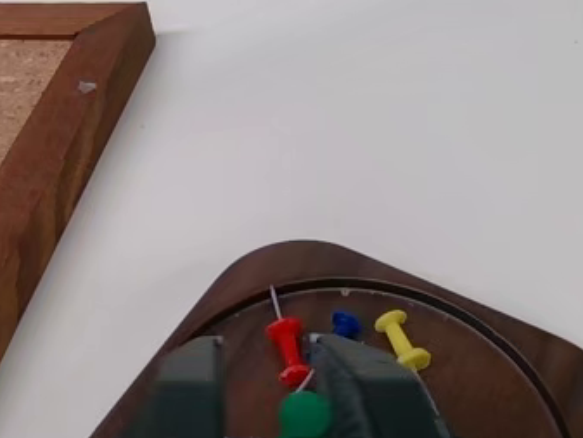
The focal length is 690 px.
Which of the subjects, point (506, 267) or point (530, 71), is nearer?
point (506, 267)

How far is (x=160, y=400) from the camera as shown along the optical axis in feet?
0.252

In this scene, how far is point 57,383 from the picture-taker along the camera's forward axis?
150 mm

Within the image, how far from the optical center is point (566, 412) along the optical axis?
0.131m

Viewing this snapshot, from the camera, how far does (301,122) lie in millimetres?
204

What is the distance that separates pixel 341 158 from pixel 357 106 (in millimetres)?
22

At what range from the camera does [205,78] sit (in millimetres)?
220

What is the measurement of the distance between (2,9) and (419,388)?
21.1 centimetres

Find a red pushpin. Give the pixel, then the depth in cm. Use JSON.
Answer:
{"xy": [288, 347], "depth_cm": 14.2}

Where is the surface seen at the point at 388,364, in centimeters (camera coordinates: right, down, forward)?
(1.2, 1.9, 8.8)

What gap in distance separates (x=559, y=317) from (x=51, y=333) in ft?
0.385

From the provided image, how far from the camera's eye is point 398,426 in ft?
0.234

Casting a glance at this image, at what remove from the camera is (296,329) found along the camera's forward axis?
14.5 cm

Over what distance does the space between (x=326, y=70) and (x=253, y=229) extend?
0.217 ft

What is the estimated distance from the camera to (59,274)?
6.76 inches

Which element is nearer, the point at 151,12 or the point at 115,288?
the point at 115,288

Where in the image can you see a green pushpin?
[301, 430]

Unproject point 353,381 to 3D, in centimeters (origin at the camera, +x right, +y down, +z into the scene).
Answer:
(0.7, 1.9, 8.0)
